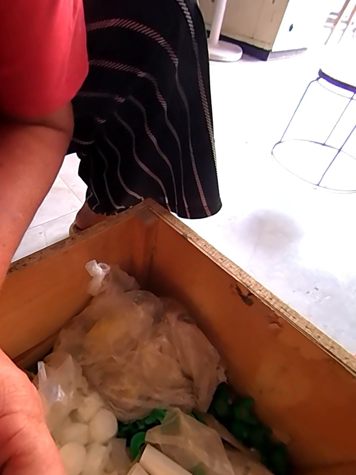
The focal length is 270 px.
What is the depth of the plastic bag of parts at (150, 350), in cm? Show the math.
Endpoints: (85, 265), (212, 399)
Physical size ≈ 24.8 cm
Apparent size = √((212 - 85)² + (399 - 265)²) = 185 px
Distance = focal length × physical size / apparent size = 270 × 24.8 / 185 = 36.2 cm
